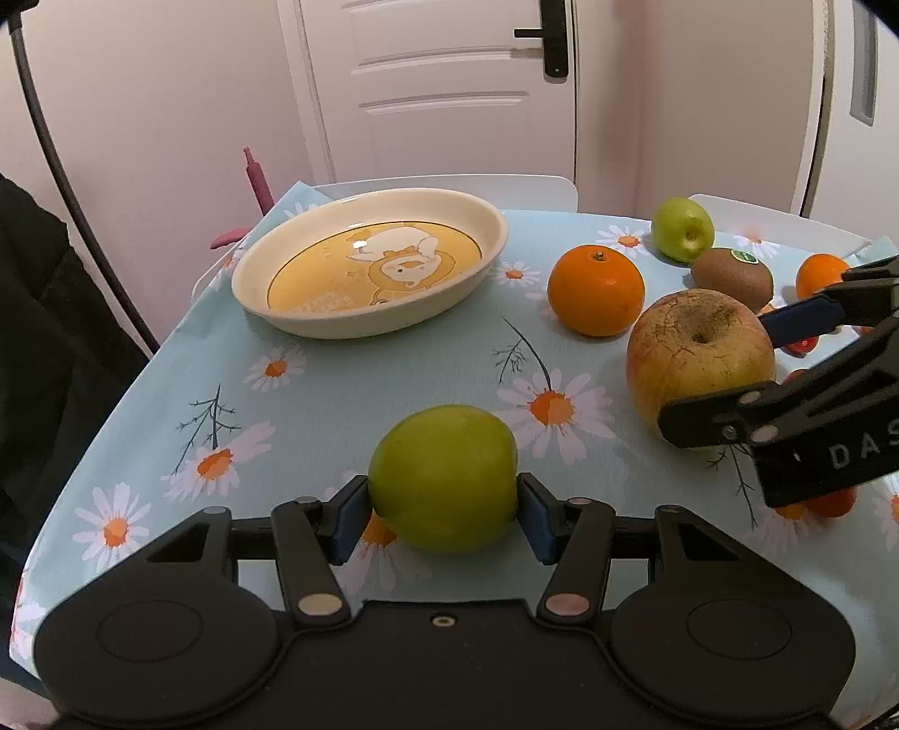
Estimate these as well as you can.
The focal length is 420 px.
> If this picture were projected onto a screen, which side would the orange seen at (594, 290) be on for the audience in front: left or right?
Right
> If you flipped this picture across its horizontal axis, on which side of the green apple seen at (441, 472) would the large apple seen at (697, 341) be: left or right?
Right
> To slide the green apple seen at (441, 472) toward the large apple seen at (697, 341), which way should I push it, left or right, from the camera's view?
Right
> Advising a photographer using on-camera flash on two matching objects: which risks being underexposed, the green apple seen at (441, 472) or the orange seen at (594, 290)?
The orange
